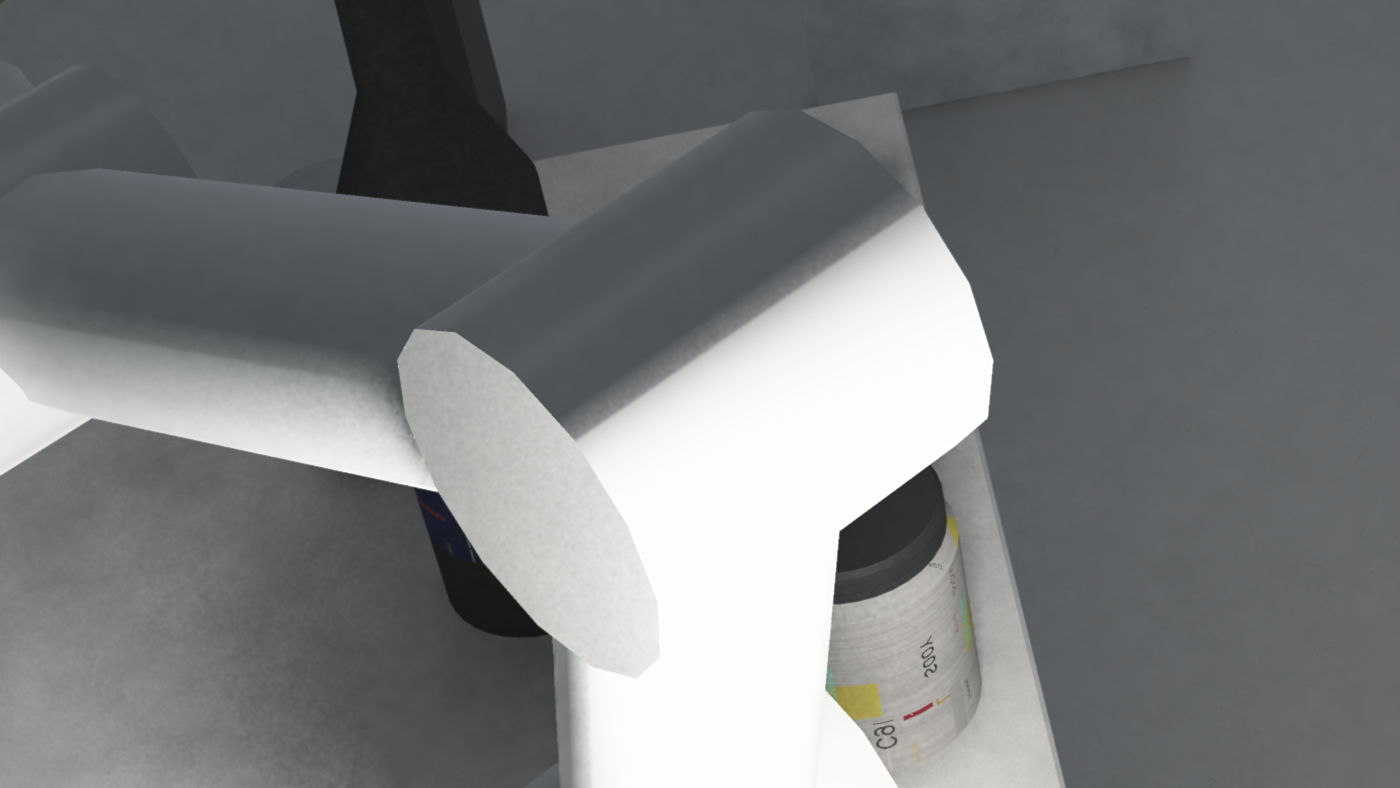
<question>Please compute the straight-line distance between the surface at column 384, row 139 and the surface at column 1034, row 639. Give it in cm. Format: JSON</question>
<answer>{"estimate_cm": 145.2}</answer>
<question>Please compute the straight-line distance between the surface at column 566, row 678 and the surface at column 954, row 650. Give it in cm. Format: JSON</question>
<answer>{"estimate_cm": 32.7}</answer>
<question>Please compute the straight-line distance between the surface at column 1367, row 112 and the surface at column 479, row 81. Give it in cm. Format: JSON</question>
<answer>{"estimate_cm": 84.6}</answer>
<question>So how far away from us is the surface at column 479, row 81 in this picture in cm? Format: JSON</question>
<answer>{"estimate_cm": 286.6}</answer>
